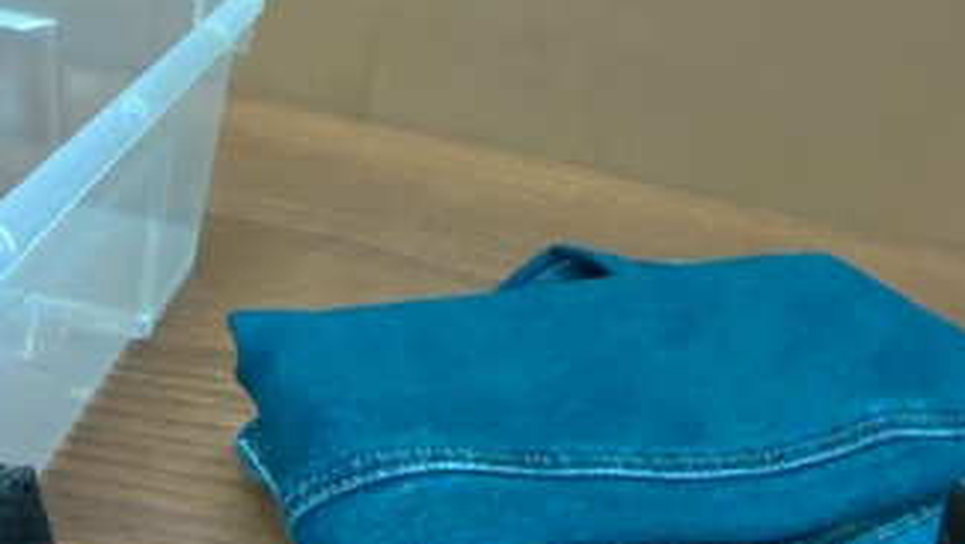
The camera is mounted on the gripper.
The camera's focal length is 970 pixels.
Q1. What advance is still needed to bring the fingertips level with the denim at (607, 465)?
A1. 0.158 m

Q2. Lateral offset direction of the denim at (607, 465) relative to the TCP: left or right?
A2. Right

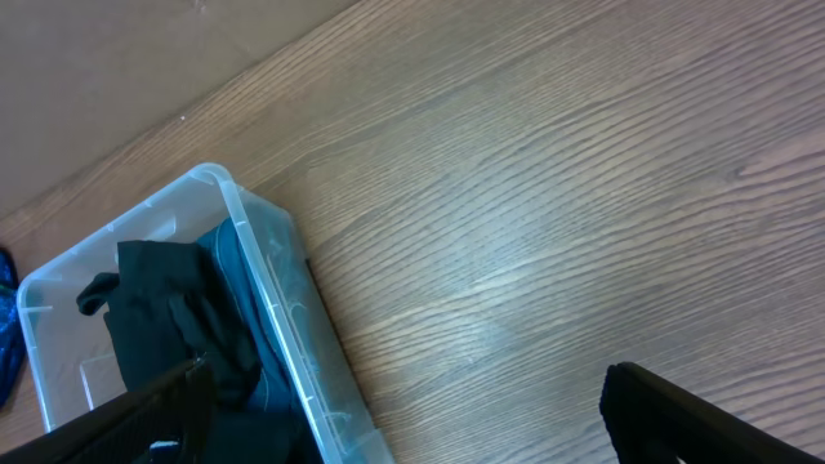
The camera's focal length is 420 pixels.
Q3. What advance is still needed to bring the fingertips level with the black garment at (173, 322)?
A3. 0.252 m

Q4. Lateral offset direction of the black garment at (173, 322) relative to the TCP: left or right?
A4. Left

